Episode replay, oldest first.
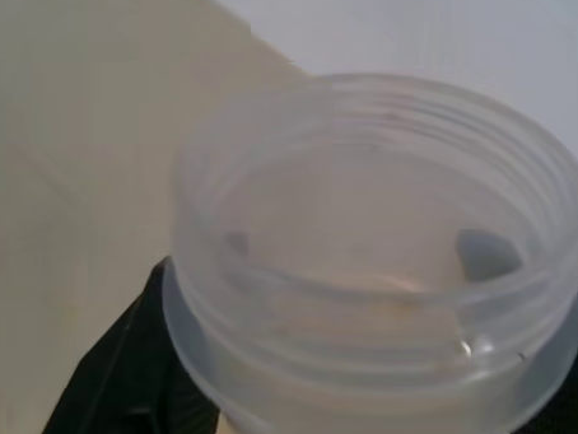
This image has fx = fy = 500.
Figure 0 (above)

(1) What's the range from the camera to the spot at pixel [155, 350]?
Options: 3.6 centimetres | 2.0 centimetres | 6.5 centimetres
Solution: 6.5 centimetres
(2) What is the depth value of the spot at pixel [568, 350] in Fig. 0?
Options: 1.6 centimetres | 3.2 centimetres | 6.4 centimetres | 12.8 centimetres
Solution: 6.4 centimetres
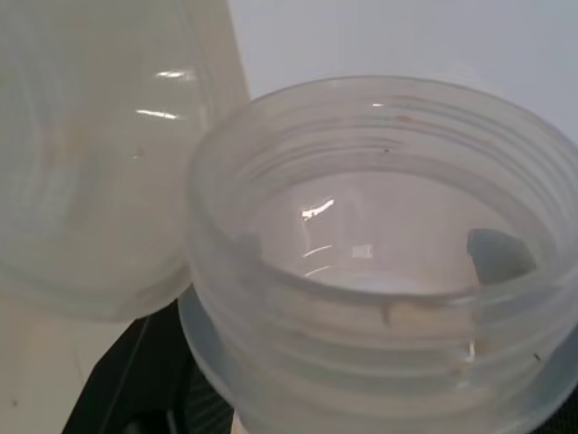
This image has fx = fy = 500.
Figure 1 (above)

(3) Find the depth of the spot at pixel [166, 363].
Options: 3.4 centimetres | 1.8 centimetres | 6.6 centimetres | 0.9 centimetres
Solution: 6.6 centimetres
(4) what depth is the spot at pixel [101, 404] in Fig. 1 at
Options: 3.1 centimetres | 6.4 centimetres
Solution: 6.4 centimetres
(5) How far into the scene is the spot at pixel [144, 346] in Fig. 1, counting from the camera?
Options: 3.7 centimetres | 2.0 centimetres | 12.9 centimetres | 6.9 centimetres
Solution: 6.9 centimetres
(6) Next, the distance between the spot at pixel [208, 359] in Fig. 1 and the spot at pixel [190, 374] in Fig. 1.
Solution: 0.5 centimetres
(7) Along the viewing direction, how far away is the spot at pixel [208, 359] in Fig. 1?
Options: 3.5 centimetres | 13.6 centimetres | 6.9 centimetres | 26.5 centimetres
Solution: 6.9 centimetres
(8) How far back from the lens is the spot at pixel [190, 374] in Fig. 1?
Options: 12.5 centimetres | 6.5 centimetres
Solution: 6.5 centimetres
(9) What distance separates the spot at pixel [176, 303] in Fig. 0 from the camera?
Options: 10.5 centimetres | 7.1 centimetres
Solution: 7.1 centimetres
